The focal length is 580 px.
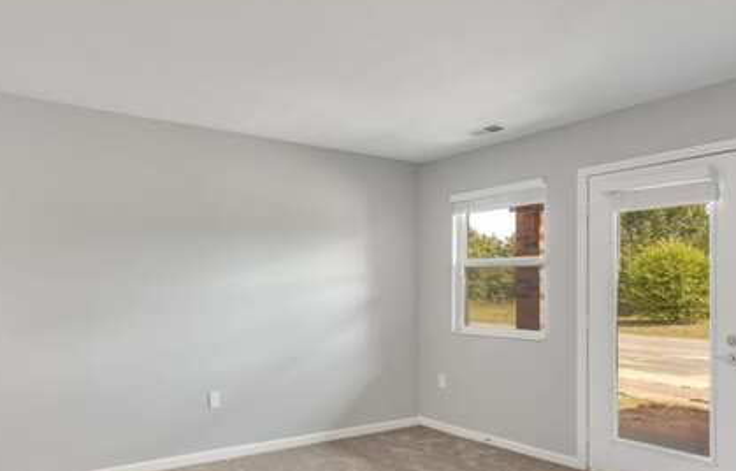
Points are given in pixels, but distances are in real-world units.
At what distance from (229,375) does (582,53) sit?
9.95 ft

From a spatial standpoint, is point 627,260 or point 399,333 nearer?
point 627,260

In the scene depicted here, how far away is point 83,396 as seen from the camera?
138 inches

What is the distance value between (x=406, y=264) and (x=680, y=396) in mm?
2405

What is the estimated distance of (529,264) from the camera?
4.74 meters

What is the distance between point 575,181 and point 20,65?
3609mm

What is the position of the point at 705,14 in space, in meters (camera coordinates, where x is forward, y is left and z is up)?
(2.81, -1.42, 0.93)

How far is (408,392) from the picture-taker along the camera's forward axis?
5.36 meters

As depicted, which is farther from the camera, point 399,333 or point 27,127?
point 399,333

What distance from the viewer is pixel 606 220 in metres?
4.17

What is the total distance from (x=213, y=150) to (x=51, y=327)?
1.70 m

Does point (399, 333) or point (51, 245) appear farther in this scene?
point (399, 333)

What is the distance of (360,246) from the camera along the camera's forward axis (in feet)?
16.8

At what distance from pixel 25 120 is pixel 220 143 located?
4.39 ft

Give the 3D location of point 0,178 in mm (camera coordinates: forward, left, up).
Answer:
(3307, 2207, 350)

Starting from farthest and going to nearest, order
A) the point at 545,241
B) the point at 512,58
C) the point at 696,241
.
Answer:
the point at 545,241
the point at 696,241
the point at 512,58

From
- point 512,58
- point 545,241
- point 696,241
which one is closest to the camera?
point 512,58

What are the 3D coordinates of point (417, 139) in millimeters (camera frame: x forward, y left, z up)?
(4756, -364, 739)

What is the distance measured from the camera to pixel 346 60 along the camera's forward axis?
124 inches

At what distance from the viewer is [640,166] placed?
4.01 metres

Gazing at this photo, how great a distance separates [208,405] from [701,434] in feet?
10.3

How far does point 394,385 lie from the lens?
17.2ft

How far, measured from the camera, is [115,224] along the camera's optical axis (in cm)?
375
